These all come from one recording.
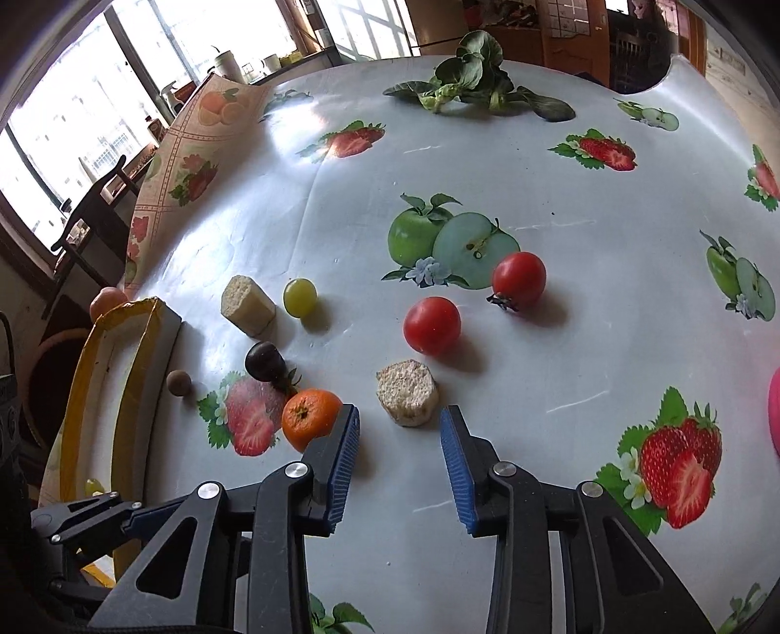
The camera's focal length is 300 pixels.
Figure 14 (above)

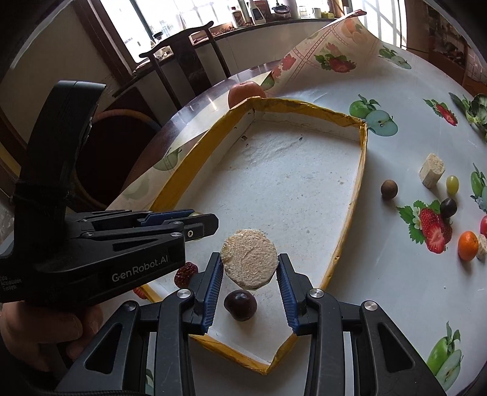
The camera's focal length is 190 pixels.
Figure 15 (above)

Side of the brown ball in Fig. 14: left.
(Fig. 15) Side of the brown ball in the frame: right.
